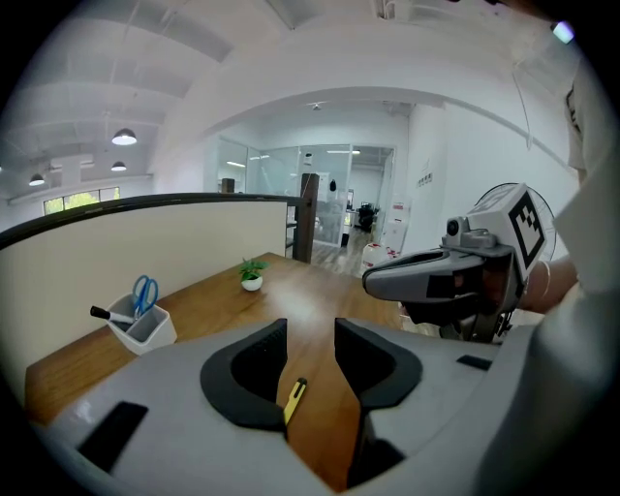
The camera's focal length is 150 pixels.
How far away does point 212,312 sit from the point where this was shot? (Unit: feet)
1.0ft

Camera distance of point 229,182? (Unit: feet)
6.2ft

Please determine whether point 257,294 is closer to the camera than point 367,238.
yes

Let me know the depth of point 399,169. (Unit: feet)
8.1ft

